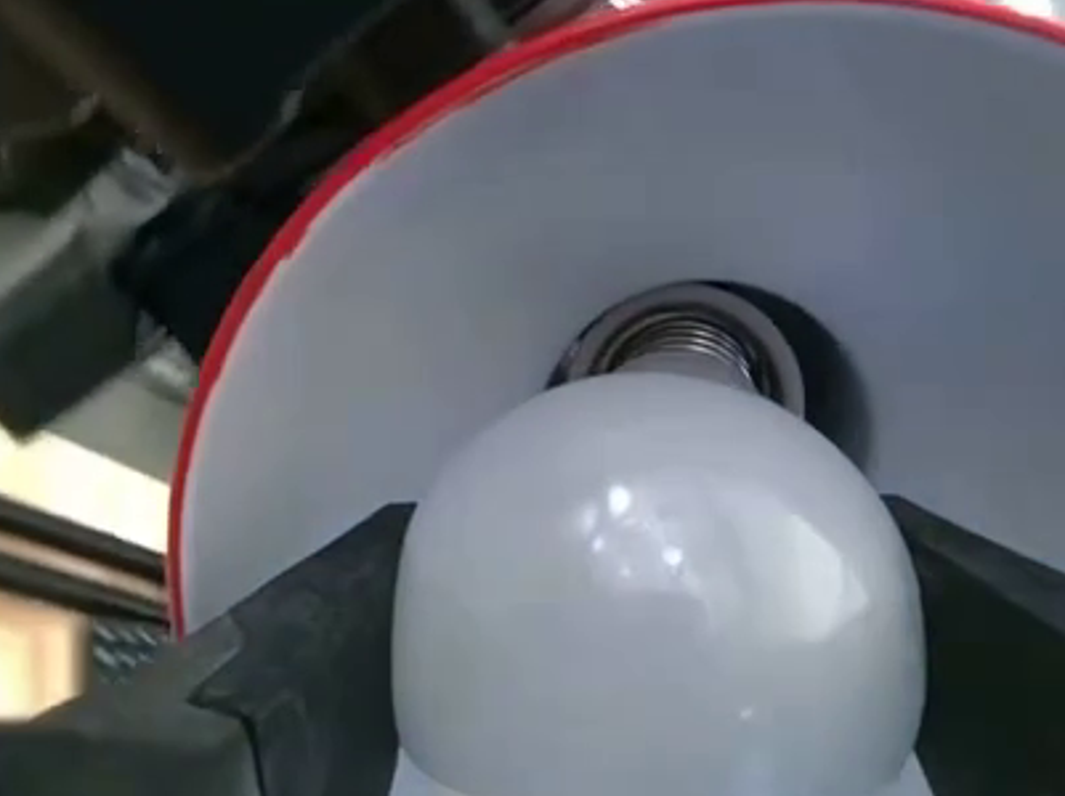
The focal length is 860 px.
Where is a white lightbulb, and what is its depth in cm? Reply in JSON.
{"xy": [638, 616], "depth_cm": 7.8}
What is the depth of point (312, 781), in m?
0.072
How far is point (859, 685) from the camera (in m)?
0.079
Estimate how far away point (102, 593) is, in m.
0.672
